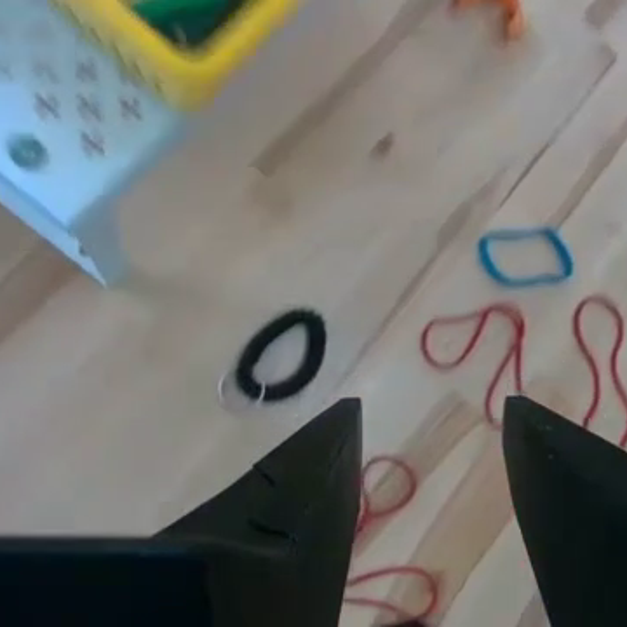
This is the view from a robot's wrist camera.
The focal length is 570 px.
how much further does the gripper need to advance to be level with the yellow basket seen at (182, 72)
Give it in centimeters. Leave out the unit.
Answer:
3.7
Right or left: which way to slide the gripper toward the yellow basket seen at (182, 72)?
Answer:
left
